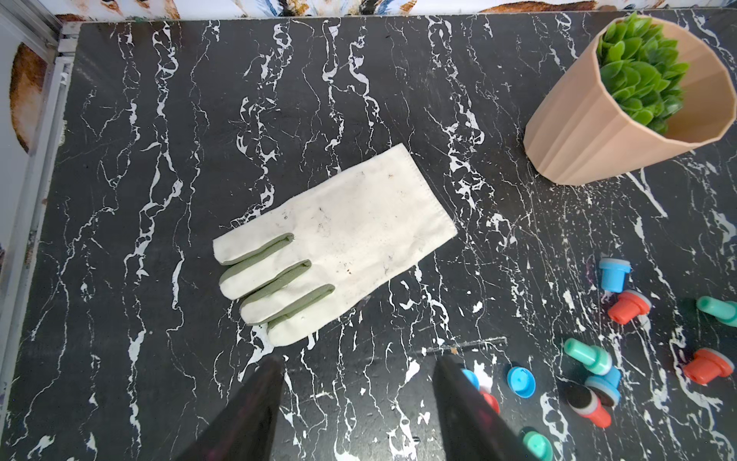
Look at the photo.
<question>How far sideways must you move the gripper to be aligned with the potted plant?
[A] right: 0.266 metres [B] left: 0.266 metres</question>
<answer>A</answer>
<question>The white gardening glove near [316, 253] closer than 0.14 metres to the fingertips?
[A] No [B] Yes</question>
<answer>A</answer>
<question>Distance the end effector must still advance to come level with the potted plant?
[A] 0.130 metres [B] 0.201 metres [C] 0.084 metres</question>
<answer>B</answer>
<question>If I wanted my jaws lined up with the blue cap near [520, 380], how far would I slide sideways?
[A] left: 0.170 metres [B] right: 0.170 metres</question>
<answer>B</answer>
<question>Should the gripper go up or down in the onboard camera view so it's aimed squarely at the potted plant?
[A] up [B] down</question>
<answer>A</answer>
<question>Vertically, in the tool's frame, how far is it from the tool tip's line to the blue cap near [520, 380]?
[A] up: 0.172 metres [B] down: 0.172 metres</question>
<answer>B</answer>
<question>From the fingertips, how far forward (along the gripper axis) is the blue cap near [520, 380]?
[A] 0.064 metres [B] 0.111 metres [C] 0.195 metres [D] 0.342 metres</question>
<answer>B</answer>
